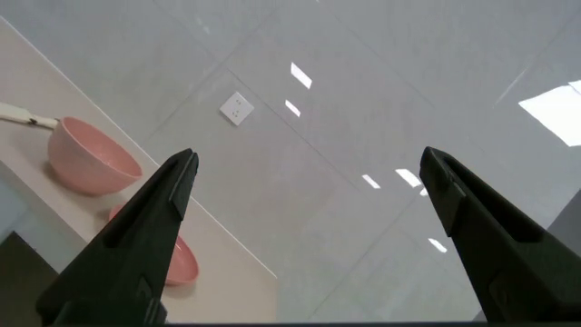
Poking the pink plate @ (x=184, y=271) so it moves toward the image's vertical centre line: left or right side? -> left
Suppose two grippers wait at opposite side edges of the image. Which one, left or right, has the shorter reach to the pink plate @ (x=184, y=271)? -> left
